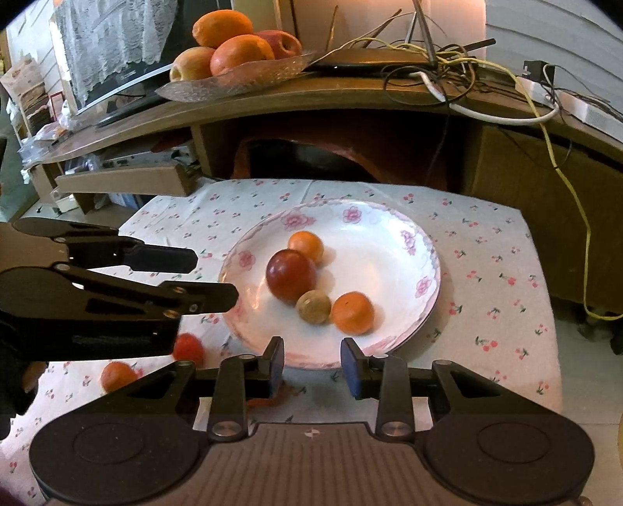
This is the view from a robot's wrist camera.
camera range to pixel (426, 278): 0.211 metres
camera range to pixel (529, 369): 0.166 metres
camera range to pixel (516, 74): 0.370 metres
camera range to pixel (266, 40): 0.304 metres
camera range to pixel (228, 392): 0.073 metres
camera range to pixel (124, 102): 0.779 metres
